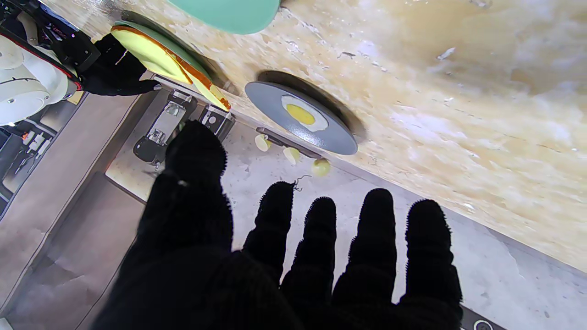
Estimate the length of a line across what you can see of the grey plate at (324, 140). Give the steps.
True span ~ 16.9 cm
Edge pixels: (249, 83), (357, 150)
Span in the image = sqrt((357 - 249)**2 + (150 - 83)**2) = 127 px
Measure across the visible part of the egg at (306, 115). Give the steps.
True span ~ 7.7 cm
Edge pixels: (282, 96), (324, 129)
Span in the image = sqrt((324 - 282)**2 + (129 - 96)**2) = 53 px
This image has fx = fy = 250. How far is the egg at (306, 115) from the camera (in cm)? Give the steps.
Depth = focal length * true span / span in the image = 250 * 7.7 / 53 = 36.3 cm
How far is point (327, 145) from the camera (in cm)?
41.5
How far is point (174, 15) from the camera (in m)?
0.294
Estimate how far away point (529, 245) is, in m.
0.400
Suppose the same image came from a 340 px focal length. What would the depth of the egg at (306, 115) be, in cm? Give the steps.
Depth = focal length * true span / span in the image = 340 * 7.7 / 53 = 49.4 cm
